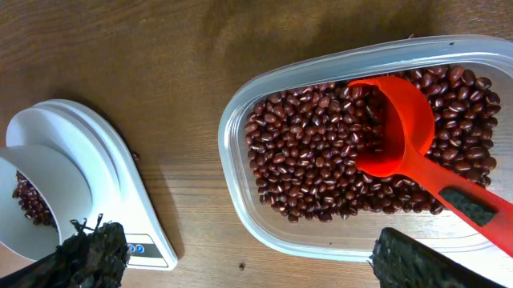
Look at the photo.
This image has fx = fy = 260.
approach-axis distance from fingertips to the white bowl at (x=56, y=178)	12 centimeters.
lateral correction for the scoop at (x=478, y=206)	Right.
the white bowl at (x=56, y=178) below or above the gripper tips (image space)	Above.
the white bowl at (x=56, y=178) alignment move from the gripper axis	Left 17 centimeters and down 5 centimeters.
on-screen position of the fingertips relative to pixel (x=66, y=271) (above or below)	Above.
